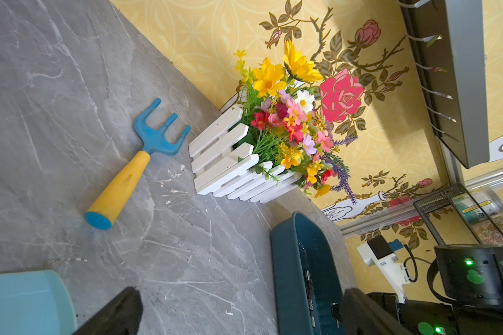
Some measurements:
* **fingertip distance (the yellow handle seen at 102,213):** 16cm
